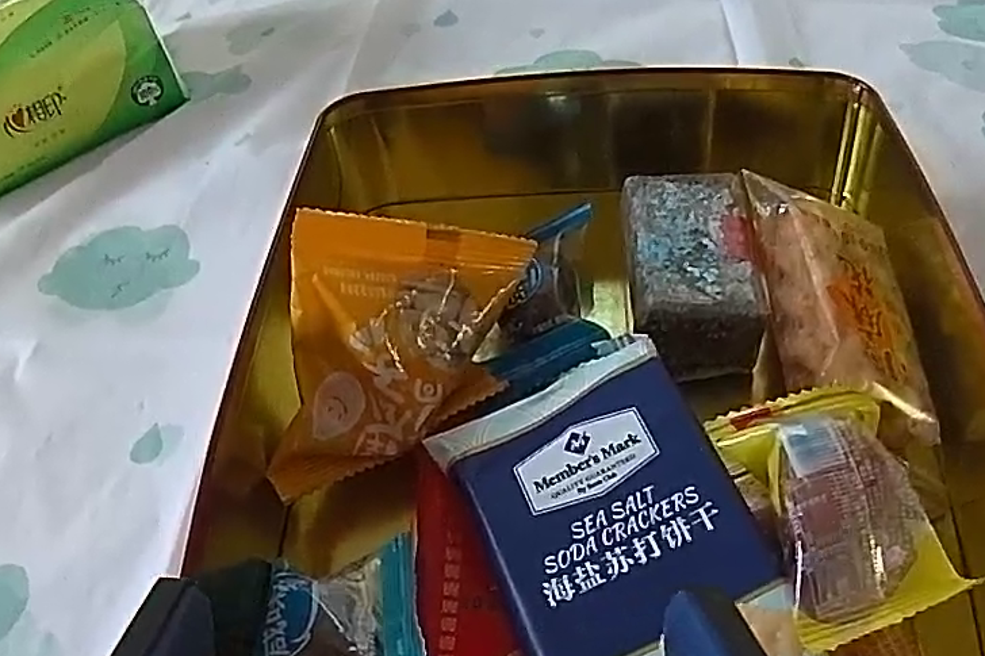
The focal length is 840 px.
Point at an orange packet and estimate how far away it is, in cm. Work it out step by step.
Position in the image: (393, 305)
Endpoints: (393, 457), (415, 222)
Size in the image = √((415 - 393)² + (457 - 222)²) = 236 px
Actual size ≈ 5.8 cm
Distance from the camera = focal length × actual size / size in the image = 840 × 5.8 / 236 = 20.6 cm
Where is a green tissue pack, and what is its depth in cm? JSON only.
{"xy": [54, 60], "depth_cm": 33.0}
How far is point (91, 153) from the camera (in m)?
0.356
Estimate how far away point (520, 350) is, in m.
0.225
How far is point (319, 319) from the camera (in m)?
0.195
